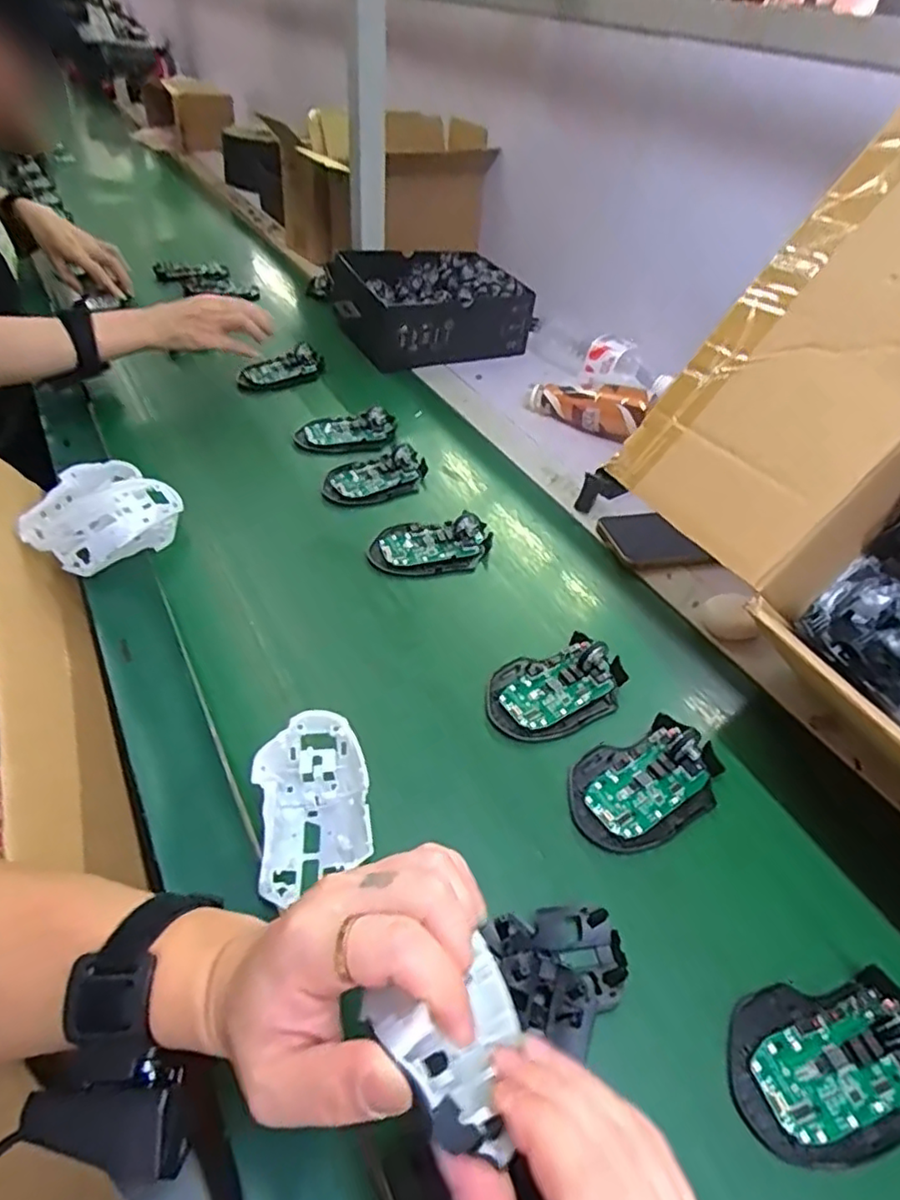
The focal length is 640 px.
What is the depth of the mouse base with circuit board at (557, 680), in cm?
49.2
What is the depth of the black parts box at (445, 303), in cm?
95.3
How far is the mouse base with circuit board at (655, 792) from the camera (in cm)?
43.9
